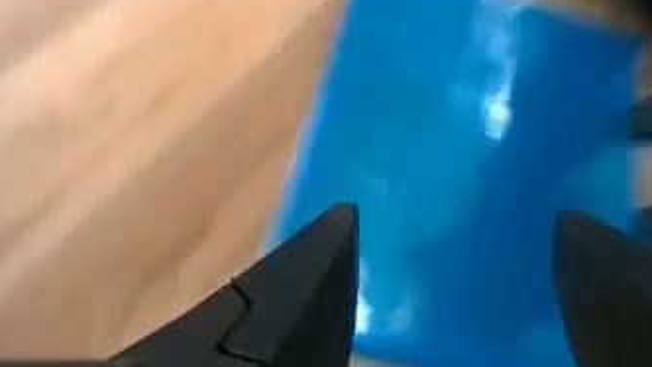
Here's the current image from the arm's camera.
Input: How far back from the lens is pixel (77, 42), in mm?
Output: About 232 mm.
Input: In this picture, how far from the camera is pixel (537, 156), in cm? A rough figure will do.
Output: Depth: 24 cm.
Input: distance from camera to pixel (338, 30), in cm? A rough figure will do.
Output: 25 cm.
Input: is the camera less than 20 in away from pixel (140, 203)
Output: Yes.
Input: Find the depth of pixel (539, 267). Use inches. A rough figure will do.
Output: 9 in or so.
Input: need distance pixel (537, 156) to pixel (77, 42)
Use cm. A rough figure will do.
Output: Around 17 cm.
